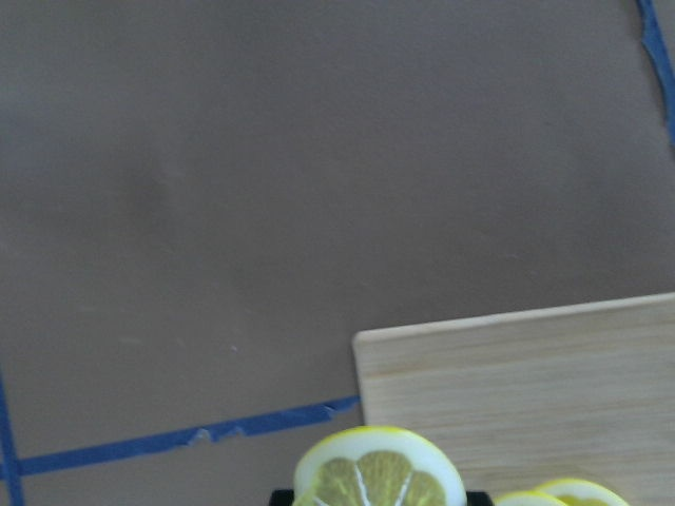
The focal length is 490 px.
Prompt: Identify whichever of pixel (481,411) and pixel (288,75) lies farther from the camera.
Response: Pixel (288,75)

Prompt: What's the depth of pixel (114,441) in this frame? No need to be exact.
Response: 28cm

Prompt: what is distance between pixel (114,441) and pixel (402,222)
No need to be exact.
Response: 21cm

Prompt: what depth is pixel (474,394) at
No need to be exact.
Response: 23cm

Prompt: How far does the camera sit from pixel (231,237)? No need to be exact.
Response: 27cm

